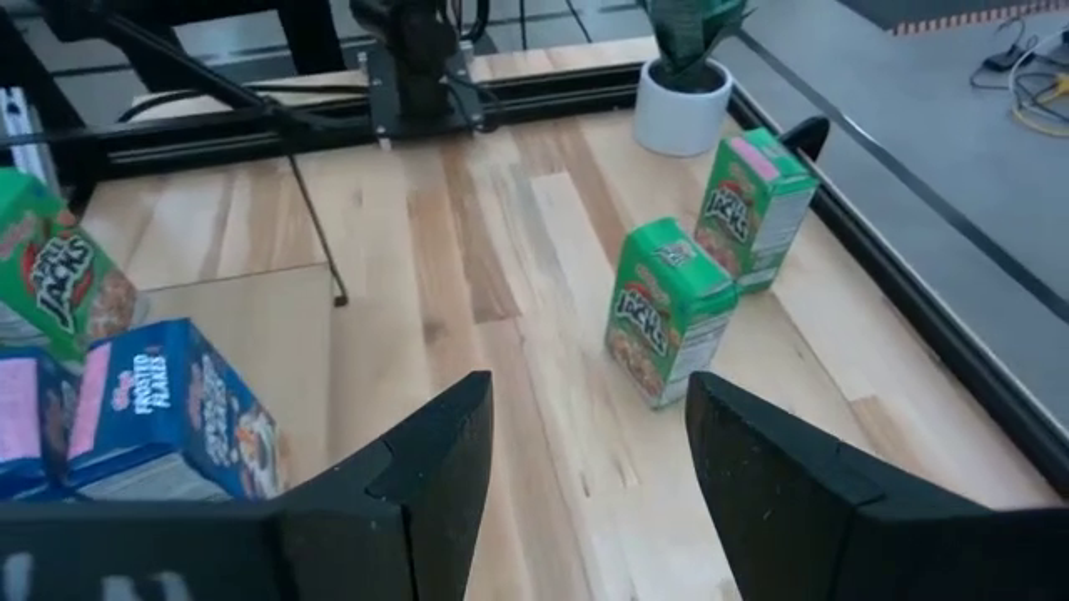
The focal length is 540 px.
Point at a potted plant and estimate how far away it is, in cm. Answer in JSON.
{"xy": [685, 84], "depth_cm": 59.0}
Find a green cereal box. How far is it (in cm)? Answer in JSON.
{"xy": [673, 292], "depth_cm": 32.9}
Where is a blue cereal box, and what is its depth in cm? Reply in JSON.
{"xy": [169, 401], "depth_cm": 17.2}
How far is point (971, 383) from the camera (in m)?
0.416
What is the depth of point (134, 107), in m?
0.661
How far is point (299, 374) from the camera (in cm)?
37.9
